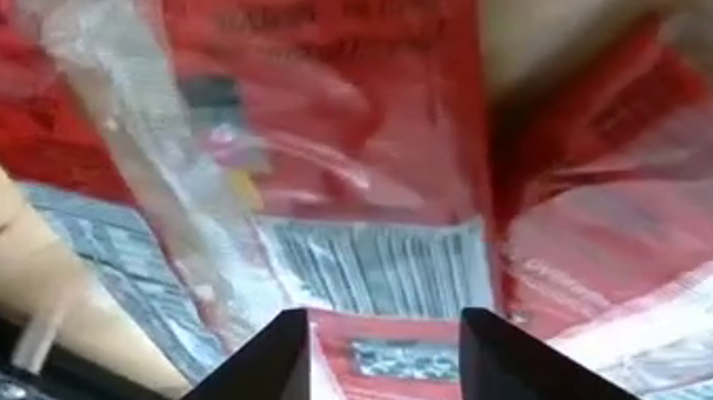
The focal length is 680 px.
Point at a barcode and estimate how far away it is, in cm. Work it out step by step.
Position in the image: (367, 268)
Edge pixels: (279, 267), (488, 271)
Size in the image = √((488 − 279)² + (271 − 267)²) = 209 px
Actual size ≈ 3.9 cm
Depth = focal length × actual size ÷ size in the image = 680 × 3.9 ÷ 209 = 12.7 cm
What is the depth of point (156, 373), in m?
0.260
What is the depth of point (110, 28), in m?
0.099
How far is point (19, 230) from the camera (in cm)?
17.7
